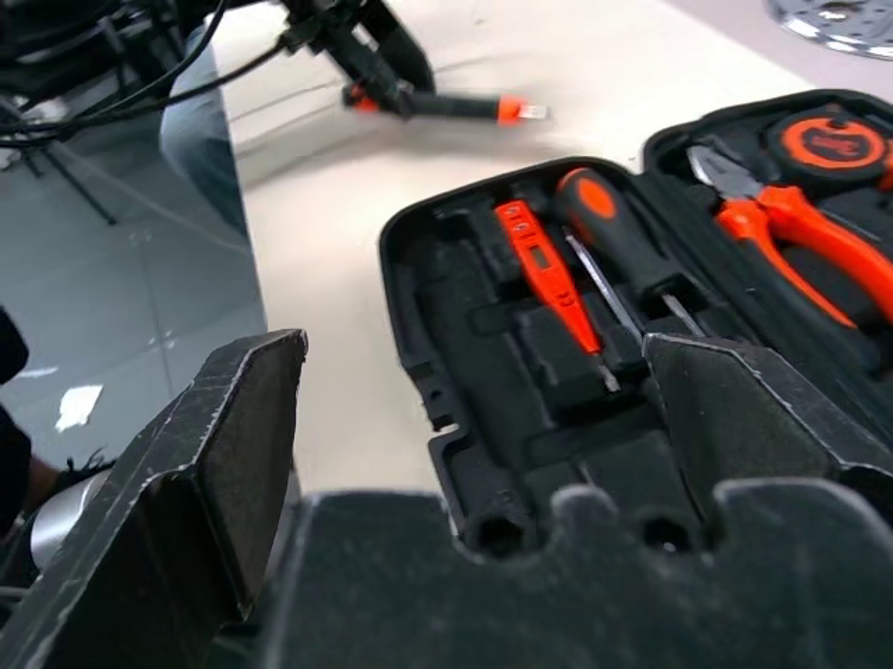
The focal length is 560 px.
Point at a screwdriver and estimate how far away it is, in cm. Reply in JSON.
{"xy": [547, 272], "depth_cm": 26.2}
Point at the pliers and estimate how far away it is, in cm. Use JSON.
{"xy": [761, 215], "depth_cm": 26.1}
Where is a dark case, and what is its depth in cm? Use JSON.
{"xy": [525, 417], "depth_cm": 23.2}
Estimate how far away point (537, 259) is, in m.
0.268
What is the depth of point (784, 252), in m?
0.253
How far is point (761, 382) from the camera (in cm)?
6.9
